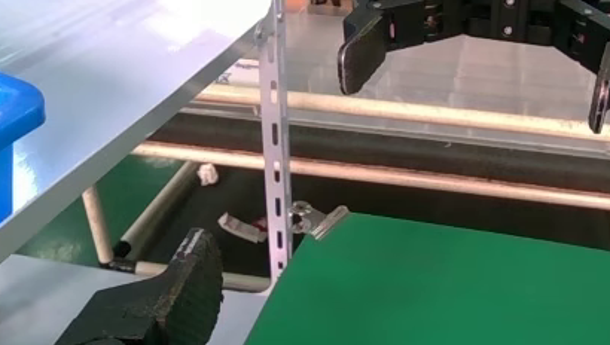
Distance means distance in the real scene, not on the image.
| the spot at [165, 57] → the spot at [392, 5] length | 0.291 m. |
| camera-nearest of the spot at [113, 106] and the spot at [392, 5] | The spot at [392, 5]. |
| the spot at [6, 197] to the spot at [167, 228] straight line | 1.237 m. |
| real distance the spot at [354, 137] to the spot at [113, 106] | 0.646 m. |
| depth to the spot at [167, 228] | 1.547 m. |
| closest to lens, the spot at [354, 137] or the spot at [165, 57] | The spot at [165, 57]. |
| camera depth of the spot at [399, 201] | 1.351 m. |
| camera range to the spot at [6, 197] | 0.328 m. |
